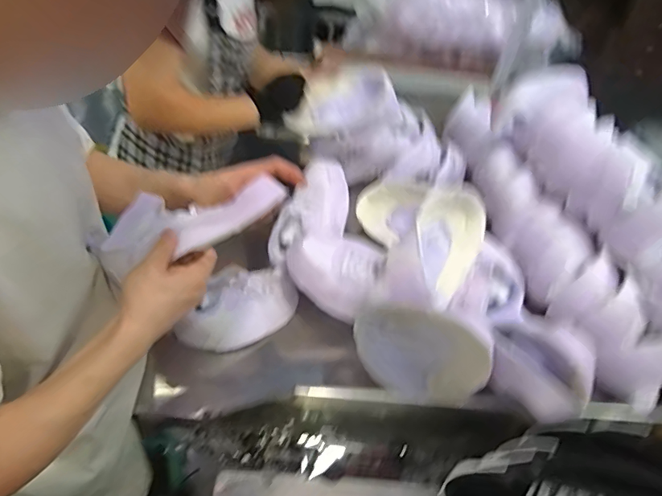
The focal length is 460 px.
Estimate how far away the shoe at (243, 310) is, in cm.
68.7
